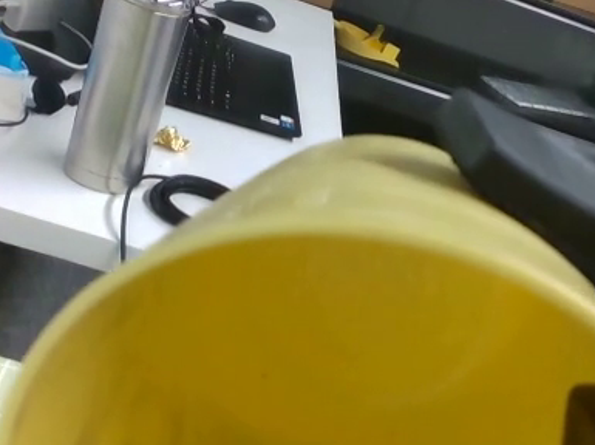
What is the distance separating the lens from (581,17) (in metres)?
2.457

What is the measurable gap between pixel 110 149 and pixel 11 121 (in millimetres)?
116

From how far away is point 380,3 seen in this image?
8.556ft

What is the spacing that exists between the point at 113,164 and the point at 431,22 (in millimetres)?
2023

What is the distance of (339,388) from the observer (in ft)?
0.542

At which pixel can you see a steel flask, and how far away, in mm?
(127, 70), 714 mm

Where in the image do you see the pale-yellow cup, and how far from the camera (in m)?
(300, 379), 0.164 m

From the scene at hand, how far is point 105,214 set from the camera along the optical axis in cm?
72.6

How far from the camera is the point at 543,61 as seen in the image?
8.791 ft

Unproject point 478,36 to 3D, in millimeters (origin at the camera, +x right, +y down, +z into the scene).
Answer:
(508, -524, 2650)

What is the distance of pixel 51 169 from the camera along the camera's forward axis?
2.480ft

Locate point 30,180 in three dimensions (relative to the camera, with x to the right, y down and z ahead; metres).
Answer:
(-0.207, -0.033, 0.727)

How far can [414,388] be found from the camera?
163 mm

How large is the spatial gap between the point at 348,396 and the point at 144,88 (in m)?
0.590

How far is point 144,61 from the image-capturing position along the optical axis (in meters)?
0.712

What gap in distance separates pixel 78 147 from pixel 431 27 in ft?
6.651
